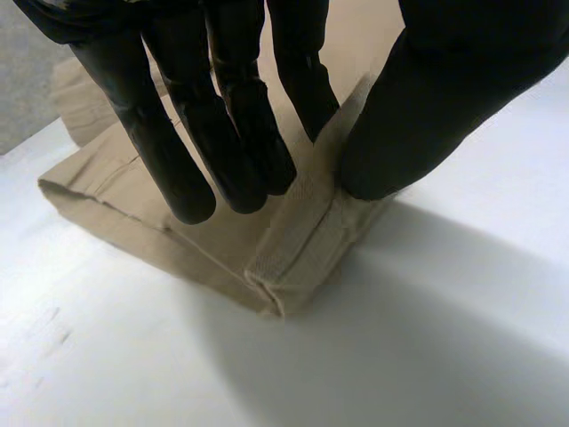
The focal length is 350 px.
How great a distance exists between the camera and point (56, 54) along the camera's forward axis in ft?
1.934

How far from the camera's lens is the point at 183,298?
294 mm

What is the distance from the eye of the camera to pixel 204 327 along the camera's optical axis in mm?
273

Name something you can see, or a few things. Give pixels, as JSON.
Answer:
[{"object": "stitched hem", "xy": [298, 258]}]

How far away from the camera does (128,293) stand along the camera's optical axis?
0.310 metres

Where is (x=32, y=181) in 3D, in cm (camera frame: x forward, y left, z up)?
(47.8, 35.0, 4.8)

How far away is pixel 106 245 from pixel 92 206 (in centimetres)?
6.1

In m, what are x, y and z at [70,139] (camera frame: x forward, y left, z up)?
(0.536, 0.333, 0.120)

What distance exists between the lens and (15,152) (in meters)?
0.566

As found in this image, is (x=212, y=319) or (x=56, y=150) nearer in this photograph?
(x=212, y=319)

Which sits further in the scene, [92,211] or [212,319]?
[92,211]

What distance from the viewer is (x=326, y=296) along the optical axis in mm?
269

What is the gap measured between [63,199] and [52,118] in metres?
0.292

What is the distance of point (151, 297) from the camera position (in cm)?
30.1

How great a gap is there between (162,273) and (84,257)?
0.322ft

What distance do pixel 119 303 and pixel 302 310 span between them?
16.3 cm

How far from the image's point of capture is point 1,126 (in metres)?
0.575
